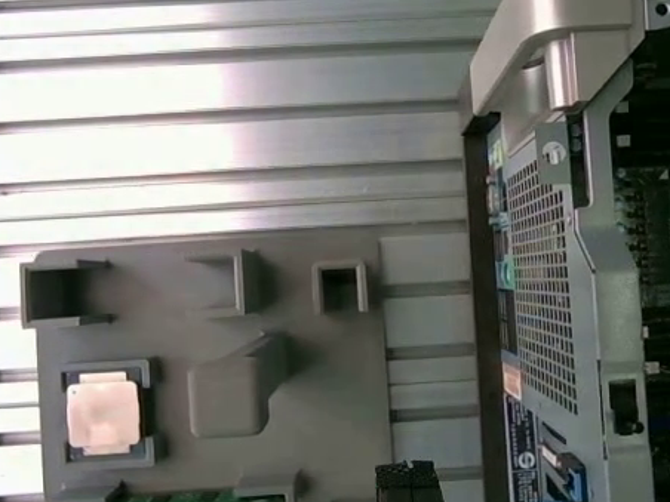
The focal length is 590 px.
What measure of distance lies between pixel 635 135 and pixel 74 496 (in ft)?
1.32

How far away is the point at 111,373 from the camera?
0.36 meters

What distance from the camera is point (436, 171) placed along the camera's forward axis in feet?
1.24

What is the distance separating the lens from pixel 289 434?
1.211 feet

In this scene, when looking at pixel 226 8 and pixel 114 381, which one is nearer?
pixel 114 381

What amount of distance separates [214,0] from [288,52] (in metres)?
0.06

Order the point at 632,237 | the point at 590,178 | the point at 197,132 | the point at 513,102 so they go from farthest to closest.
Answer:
the point at 197,132 > the point at 632,237 > the point at 513,102 > the point at 590,178

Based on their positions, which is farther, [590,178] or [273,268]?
[273,268]

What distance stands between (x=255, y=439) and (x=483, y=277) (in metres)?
0.17

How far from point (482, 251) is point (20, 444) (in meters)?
0.32

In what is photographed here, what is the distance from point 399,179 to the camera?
38.0 cm

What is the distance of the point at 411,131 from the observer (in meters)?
0.38

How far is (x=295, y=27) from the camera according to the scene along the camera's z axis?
1.272ft

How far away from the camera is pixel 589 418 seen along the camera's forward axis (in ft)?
0.71

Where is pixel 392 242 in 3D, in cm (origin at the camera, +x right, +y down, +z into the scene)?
(3.7, -0.6, 37.8)

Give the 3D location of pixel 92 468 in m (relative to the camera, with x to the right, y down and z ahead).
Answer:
(-0.146, 0.132, 0.361)

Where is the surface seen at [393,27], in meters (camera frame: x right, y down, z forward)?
(0.039, -0.146, 0.385)

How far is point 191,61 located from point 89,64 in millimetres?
67

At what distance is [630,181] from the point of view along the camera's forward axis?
0.35 metres

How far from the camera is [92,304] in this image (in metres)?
0.38

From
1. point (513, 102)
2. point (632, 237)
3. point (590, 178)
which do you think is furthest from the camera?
point (632, 237)

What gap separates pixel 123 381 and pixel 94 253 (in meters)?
0.08

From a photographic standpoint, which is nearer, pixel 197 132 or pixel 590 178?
pixel 590 178
